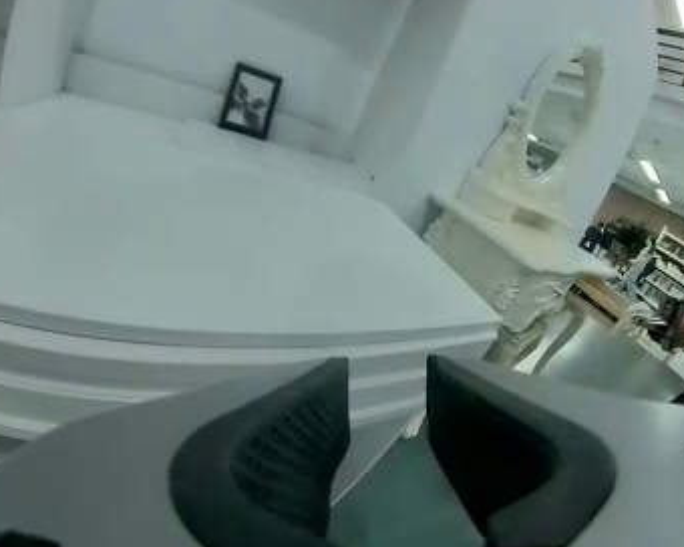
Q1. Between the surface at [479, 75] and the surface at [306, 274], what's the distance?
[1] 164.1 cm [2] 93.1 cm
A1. [2]

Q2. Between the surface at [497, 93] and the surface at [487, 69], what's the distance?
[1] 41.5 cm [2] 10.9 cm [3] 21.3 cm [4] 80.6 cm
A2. [2]

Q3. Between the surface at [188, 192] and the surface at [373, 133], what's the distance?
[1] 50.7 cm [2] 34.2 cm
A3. [1]

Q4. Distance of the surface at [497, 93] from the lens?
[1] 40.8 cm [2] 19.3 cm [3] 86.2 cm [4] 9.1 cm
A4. [3]

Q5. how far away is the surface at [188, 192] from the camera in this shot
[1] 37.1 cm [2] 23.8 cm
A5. [1]

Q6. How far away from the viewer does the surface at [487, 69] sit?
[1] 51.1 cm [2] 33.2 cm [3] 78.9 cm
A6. [3]

